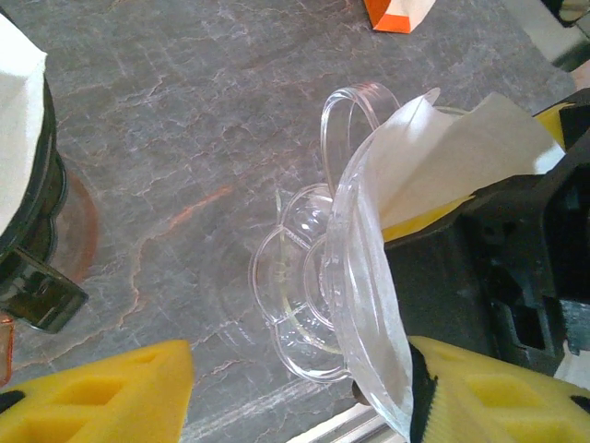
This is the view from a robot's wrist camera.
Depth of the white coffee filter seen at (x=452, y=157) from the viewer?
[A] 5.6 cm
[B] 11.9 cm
[B] 11.9 cm
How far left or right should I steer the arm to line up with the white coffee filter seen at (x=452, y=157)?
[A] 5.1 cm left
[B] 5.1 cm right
[B] 5.1 cm right
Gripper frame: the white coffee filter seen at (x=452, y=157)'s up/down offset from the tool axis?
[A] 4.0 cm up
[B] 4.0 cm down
[A] 4.0 cm up
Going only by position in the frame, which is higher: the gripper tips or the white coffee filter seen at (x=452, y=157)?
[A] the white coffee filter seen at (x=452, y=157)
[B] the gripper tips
[A] the white coffee filter seen at (x=452, y=157)
